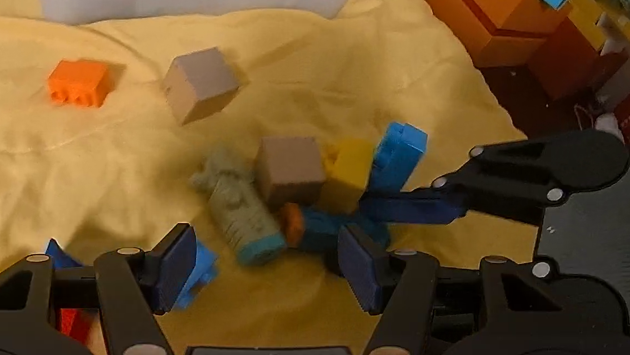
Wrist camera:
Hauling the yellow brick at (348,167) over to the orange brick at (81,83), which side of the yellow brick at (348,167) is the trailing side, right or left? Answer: Right
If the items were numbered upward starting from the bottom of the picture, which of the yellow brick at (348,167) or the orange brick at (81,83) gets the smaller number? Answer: The yellow brick
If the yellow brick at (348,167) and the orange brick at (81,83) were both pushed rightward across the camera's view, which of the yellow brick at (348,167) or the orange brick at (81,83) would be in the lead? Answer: The yellow brick
